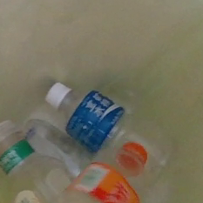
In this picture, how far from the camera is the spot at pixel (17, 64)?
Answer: 331 mm.
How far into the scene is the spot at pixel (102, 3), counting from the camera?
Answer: 286 mm.
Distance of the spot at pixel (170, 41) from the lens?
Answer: 289 mm.
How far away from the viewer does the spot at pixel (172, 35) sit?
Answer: 281 mm.
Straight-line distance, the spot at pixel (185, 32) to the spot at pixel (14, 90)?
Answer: 183 mm.
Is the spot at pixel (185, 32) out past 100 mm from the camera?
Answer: Yes.
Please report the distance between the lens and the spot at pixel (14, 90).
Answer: 356 mm.
